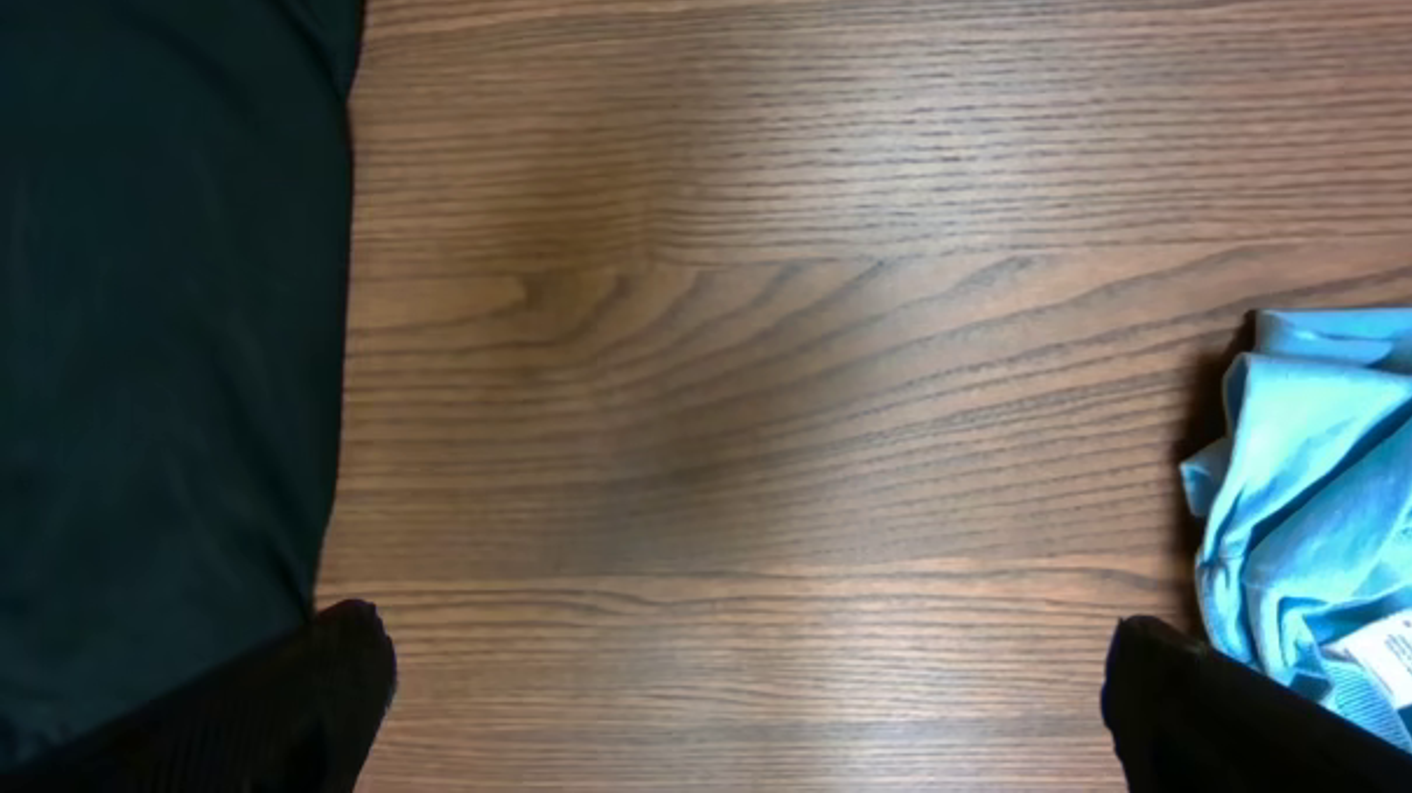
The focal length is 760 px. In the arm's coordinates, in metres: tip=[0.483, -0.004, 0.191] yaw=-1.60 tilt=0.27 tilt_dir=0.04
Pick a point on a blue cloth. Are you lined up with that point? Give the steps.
Blue cloth: at (1340, 490)
Where the gripper would land: (758, 367)
Gap right in the picture ≈ 0.202 m
Gap up in the picture ≈ -0.035 m
Picture right, in the arm's axes = (cos(yaw), sin(yaw)) = (cos(-1.60), sin(-1.60)) = (-0.029, -1.000)
Picture up, in the arm's axes = (-sin(yaw), cos(yaw)) = (1.000, -0.029)
Move = gap right × picture right + gap up × picture up = 0.202 × (-0.029, -1.000) + (-0.035) × (1.000, -0.029) = (-0.041, -0.201) m
Target = tip + move = (0.483, -0.004) + (-0.041, -0.201) = (0.442, -0.205) m
Length of the move = √((-0.041)² + (-0.201)²) = 0.205 m
Lined up (within 0.02 m)? 0.205 ≥ 0.02, so no
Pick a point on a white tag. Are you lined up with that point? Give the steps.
White tag: at (1396, 644)
Where the gripper would land: (758, 367)
Gap right in the picture ≈ 0.240 m
Gap up in the picture ≈ -0.099 m
Picture right, in the arm's axes = (cos(yaw), sin(yaw)) = (cos(-1.60), sin(-1.60)) = (-0.029, -1.000)
Picture up, in the arm's axes = (-sin(yaw), cos(yaw)) = (1.000, -0.029)
Move = gap right × picture right + gap up × picture up = 0.240 × (-0.029, -1.000) + (-0.099) × (1.000, -0.029) = (-0.106, -0.237) m
Target = tip + move = (0.483, -0.004) + (-0.106, -0.237) = (0.377, -0.241) m
Length of the move = √((-0.106)² + (-0.237)²) = 0.260 m
Lined up (within 0.02 m)? 0.260 ≥ 0.02, so no
